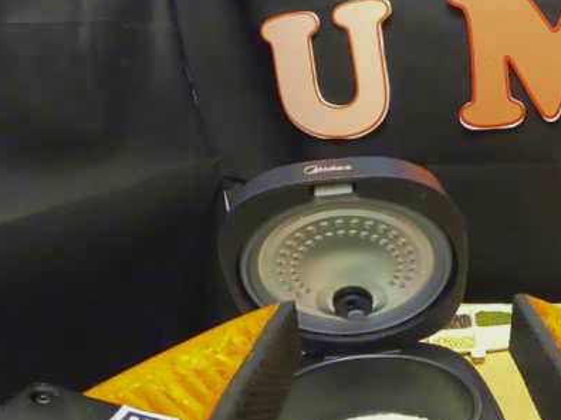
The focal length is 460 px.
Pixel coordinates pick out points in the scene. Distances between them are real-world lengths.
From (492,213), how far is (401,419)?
506 mm

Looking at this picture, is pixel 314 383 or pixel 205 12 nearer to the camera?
pixel 314 383

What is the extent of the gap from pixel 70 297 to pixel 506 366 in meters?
0.783

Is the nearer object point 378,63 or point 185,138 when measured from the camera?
point 378,63

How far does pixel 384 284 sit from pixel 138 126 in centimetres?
74.7

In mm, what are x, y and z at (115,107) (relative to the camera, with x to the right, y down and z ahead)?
(-375, -236, 941)

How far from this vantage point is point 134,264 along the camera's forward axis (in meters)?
0.963

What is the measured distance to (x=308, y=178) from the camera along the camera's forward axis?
36.6 cm

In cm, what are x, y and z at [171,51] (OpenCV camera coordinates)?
(-29.7, -43.9, 107.6)

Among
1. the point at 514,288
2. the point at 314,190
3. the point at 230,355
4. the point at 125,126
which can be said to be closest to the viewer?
the point at 230,355

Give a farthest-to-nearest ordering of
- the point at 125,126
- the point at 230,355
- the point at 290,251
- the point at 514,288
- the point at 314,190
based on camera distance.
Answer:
the point at 125,126, the point at 514,288, the point at 290,251, the point at 314,190, the point at 230,355

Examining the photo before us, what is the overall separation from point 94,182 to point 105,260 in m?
0.180

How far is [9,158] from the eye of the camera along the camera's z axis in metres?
0.735

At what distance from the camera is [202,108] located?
114.6 centimetres

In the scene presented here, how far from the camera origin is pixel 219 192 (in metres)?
1.196

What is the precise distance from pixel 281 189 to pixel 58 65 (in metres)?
0.710

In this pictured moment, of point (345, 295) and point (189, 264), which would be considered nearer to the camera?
point (345, 295)

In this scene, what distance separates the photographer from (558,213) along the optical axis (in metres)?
0.716

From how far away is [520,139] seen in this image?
716 millimetres

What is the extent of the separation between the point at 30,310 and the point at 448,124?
2.946ft

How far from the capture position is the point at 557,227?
727 millimetres

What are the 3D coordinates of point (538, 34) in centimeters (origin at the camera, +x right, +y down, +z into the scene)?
(43.3, -32.8, 61.8)

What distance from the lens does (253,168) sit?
115.6 centimetres
